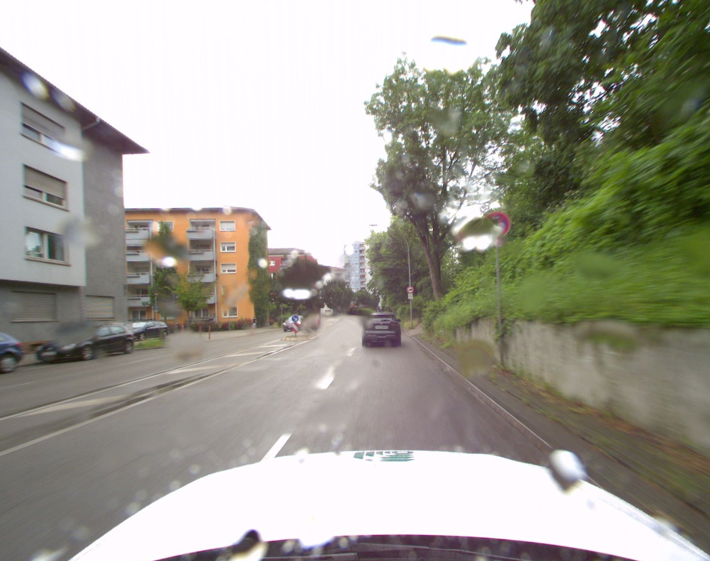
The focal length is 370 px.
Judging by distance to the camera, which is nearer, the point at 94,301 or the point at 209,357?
the point at 209,357

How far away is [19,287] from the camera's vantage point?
1857 centimetres

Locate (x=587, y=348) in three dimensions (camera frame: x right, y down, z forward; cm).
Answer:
(311, 90, 466)

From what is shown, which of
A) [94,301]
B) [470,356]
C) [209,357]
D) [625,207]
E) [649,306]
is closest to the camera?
[649,306]

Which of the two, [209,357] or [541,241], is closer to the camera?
[541,241]

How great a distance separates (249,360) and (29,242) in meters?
14.7

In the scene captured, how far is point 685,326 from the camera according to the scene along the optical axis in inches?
121

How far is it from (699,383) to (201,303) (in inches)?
1628

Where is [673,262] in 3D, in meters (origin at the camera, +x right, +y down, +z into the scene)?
(4.07, -0.23, 4.46)

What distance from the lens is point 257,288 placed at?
4925 centimetres

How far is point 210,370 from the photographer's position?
10.4 m

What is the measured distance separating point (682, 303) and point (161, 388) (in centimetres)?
887

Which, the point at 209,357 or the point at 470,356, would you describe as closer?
the point at 470,356

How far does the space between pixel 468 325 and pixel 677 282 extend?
7719 mm

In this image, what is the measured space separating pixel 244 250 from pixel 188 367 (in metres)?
39.6

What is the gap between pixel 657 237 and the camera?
4.72 meters

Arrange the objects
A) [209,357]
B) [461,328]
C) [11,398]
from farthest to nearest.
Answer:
[209,357] → [461,328] → [11,398]

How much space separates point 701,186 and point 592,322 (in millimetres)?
2114

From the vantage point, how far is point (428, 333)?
19.8m

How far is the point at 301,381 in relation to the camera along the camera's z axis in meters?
8.18

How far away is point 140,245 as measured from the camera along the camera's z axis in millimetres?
47735

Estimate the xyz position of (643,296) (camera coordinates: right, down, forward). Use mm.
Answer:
(3163, 182, 3814)

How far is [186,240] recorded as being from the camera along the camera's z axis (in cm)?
4849
